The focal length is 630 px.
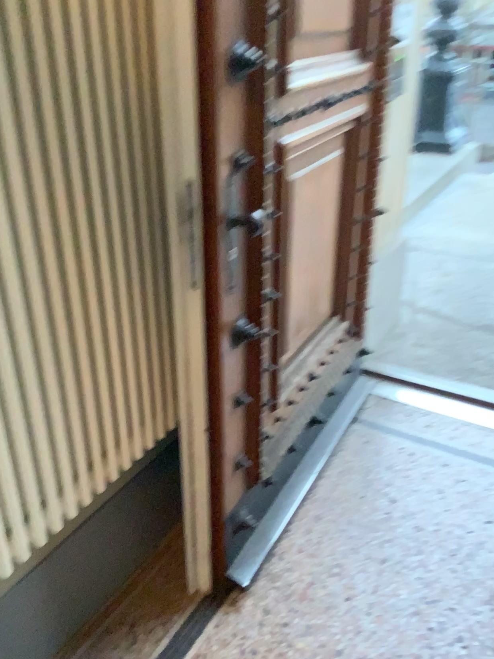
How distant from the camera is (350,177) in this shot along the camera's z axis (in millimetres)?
2359

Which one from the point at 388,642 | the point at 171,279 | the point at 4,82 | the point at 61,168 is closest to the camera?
the point at 4,82

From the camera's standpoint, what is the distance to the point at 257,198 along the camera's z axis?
145 cm

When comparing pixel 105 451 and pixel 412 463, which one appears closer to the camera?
pixel 105 451

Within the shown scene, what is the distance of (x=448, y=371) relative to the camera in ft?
9.44

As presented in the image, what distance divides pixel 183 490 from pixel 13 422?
0.54 metres

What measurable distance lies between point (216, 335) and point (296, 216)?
0.56 metres

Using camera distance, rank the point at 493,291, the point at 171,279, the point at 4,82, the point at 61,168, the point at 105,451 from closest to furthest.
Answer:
the point at 4,82 < the point at 61,168 < the point at 171,279 < the point at 105,451 < the point at 493,291

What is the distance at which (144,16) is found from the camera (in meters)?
1.10

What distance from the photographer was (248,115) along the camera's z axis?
4.05 ft

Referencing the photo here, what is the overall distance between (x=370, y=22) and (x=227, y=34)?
4.69 feet

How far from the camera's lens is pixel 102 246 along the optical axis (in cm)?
130

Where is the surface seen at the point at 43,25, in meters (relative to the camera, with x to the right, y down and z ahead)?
(-0.34, -0.51, 1.05)

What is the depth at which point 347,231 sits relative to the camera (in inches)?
95.4

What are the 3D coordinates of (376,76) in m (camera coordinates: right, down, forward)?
(0.53, -1.04, 2.57)

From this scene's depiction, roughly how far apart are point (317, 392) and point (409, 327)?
3.95 feet

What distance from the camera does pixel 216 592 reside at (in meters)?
1.76

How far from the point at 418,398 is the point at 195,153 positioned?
1.78 meters

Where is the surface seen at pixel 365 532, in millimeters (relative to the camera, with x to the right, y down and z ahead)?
(366, 629, 1975)

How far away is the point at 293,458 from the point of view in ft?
7.00

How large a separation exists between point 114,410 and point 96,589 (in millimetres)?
553

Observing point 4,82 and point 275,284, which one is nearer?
point 4,82

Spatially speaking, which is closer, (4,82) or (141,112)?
(4,82)
